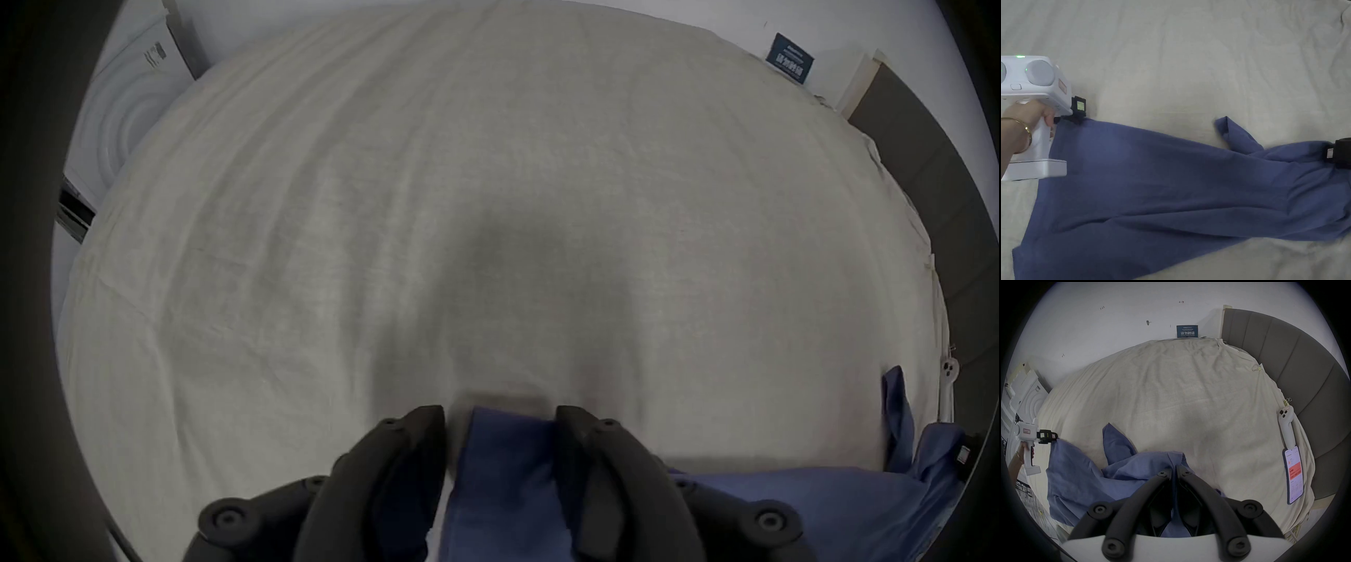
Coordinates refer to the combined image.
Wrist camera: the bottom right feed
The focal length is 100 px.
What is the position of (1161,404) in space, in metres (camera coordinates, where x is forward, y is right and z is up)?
(0.272, -0.040, 0.047)

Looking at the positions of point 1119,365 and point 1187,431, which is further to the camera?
point 1119,365

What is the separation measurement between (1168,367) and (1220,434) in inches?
12.27

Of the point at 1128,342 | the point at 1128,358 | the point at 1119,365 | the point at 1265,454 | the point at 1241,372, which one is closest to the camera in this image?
the point at 1265,454

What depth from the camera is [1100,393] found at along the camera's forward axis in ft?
1.087

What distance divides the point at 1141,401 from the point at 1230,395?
260 mm

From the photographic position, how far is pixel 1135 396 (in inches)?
11.79

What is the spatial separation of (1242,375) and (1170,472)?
0.409m

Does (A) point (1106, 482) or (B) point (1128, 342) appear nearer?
(A) point (1106, 482)

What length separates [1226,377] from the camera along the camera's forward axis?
310mm

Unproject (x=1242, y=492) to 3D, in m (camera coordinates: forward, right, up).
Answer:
(0.150, 0.135, -0.142)

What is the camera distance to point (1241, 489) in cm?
15.4

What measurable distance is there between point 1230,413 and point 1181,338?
747 mm

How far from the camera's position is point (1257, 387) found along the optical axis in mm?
274

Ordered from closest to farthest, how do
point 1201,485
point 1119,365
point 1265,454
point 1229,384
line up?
point 1201,485
point 1265,454
point 1229,384
point 1119,365

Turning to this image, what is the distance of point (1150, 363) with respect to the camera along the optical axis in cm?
40.6

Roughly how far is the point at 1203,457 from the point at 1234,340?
704 mm

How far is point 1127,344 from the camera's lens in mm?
665

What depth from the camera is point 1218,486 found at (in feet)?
0.540

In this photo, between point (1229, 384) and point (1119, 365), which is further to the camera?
point (1119, 365)

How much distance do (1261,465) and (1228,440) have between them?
106mm

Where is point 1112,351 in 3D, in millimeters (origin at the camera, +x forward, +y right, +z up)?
(674, -565, 638)

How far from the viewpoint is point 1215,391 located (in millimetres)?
279
